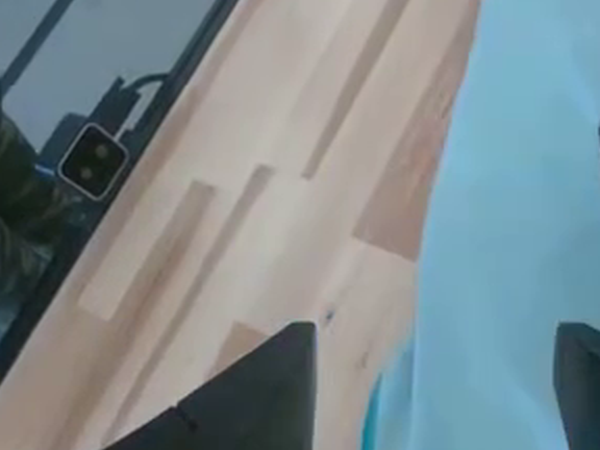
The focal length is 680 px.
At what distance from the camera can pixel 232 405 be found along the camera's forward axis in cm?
7.6

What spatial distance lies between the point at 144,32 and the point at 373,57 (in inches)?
56.08

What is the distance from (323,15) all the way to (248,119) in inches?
3.80

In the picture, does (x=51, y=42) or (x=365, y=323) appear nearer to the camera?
(x=365, y=323)

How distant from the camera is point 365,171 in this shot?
42.6cm

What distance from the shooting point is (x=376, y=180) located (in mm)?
420

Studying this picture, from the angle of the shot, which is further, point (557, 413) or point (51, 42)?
point (51, 42)

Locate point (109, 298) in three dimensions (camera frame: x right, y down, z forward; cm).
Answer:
(-12.5, 4.9, 46.5)

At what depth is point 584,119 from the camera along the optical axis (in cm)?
38.0

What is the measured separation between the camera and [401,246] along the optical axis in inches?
15.51

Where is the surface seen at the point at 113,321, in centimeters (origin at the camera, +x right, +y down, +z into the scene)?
(-12.0, 6.3, 45.6)

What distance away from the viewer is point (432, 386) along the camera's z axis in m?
0.352

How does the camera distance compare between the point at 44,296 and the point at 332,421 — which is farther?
the point at 44,296

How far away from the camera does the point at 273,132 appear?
18.46 inches

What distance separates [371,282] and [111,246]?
7.70 inches

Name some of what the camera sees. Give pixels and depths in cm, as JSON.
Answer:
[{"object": "towel", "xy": [578, 165], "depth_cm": 37.0}]

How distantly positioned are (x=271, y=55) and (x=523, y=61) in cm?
18.4

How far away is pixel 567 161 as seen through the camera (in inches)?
14.68
